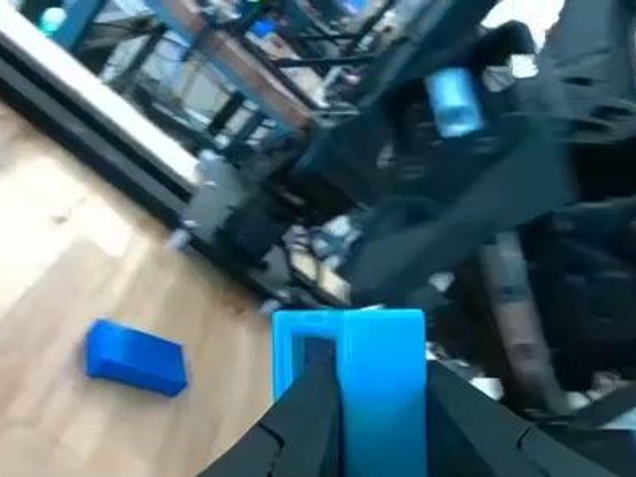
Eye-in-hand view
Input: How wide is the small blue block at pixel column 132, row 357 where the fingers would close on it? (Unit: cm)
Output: 3.5 cm
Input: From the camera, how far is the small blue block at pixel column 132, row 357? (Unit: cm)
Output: 32.4 cm
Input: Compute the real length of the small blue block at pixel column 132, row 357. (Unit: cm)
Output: 6.2 cm
